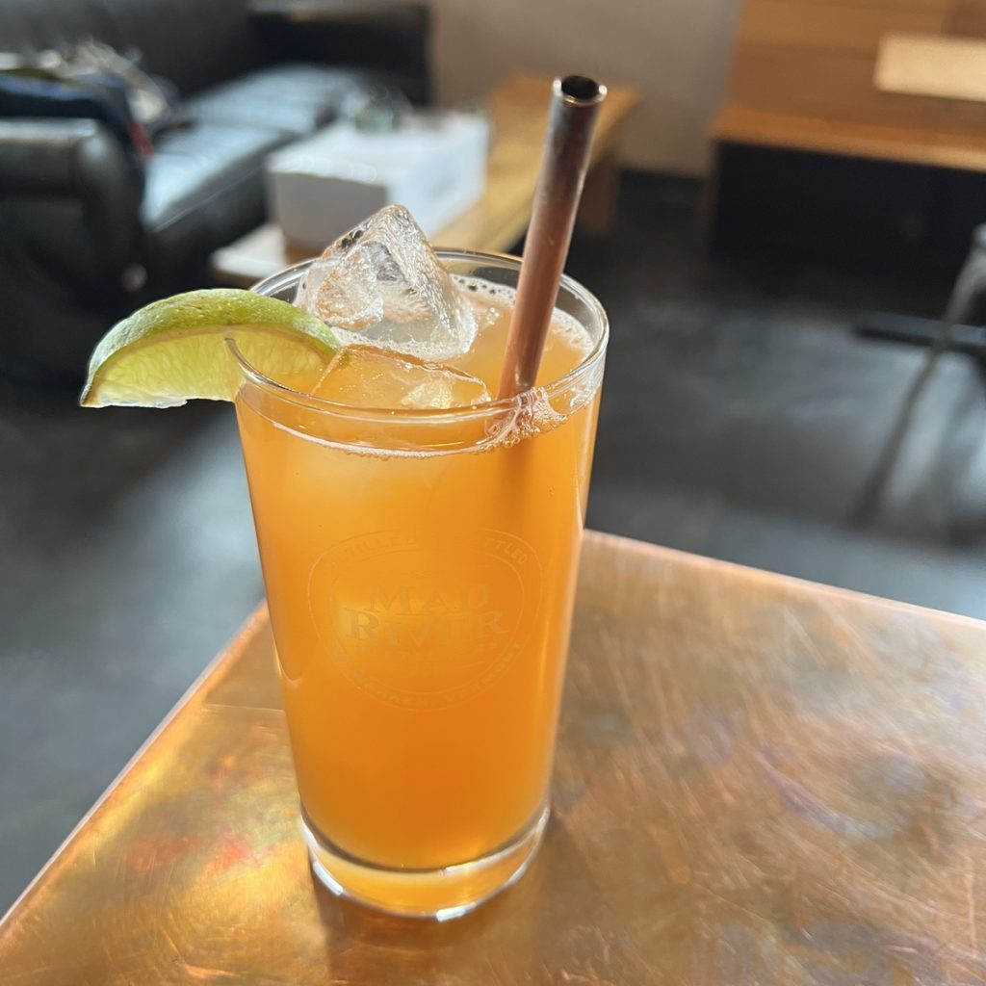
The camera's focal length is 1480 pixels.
Which of the two, the lime wedge or pixel (654, 731), is further from the camera?
pixel (654, 731)
Roughly how far is the metal straw seen at (549, 226) from the lime wedge seen at (201, 351) in the actual scene? A rough figure will do.
8 centimetres
what depth is the metal straw seen at (549, 226) at
A rough figure will do.
27 centimetres
From this vantage point, how far off is pixel (411, 272)? A rough figure will do.
33 centimetres
Quick check: how far is pixel (494, 782) from pixel (654, 731)? A rough figure will do.
6 centimetres
Estimate the camera's range to the orange cocktail. A rough figure will do.
30 centimetres
